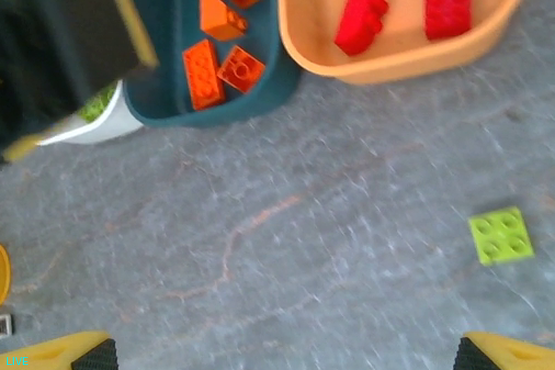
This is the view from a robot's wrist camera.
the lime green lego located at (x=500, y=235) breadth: 3.3 cm
